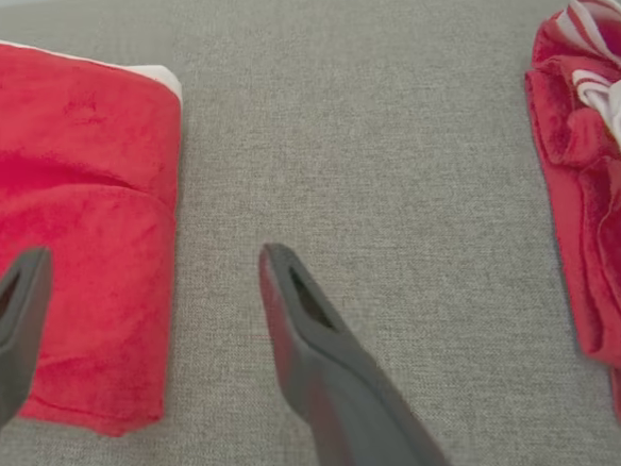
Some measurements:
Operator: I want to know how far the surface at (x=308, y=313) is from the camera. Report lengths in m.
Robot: 0.098 m.
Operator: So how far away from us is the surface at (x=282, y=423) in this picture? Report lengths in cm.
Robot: That's 17.8 cm.
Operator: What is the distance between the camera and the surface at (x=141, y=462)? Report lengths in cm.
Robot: I'd estimate 16.7 cm.
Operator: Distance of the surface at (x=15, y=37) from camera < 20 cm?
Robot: No.
